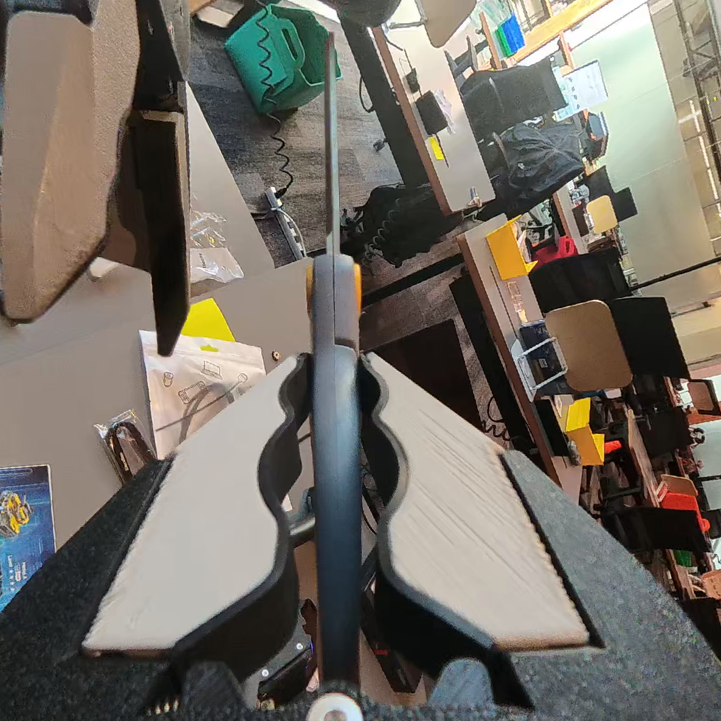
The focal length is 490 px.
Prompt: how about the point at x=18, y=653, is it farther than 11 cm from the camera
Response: no

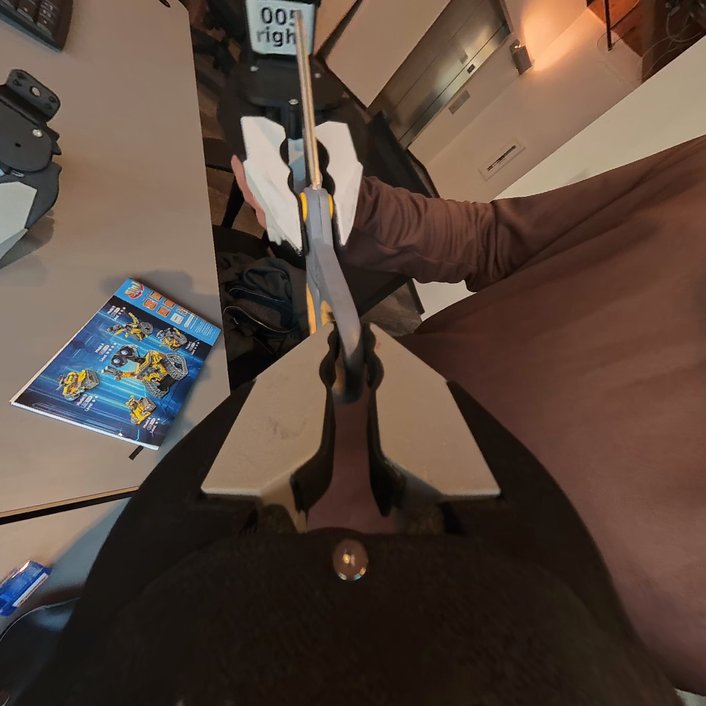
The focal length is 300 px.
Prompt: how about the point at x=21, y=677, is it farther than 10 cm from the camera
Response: yes

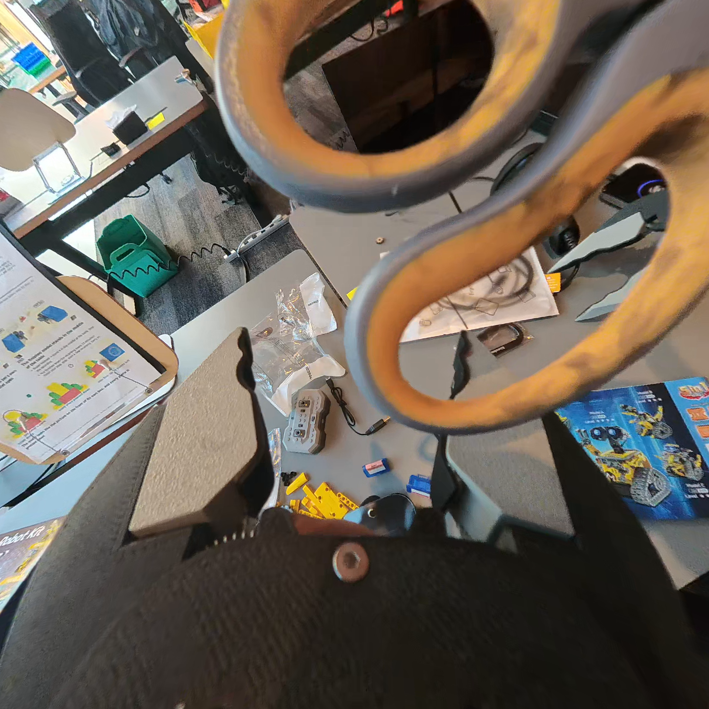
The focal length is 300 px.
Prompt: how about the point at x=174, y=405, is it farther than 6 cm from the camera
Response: yes

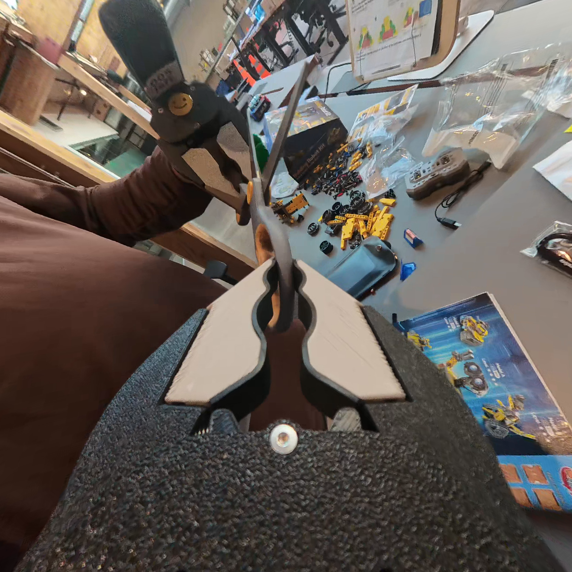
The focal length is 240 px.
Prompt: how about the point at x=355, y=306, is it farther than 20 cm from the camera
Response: no

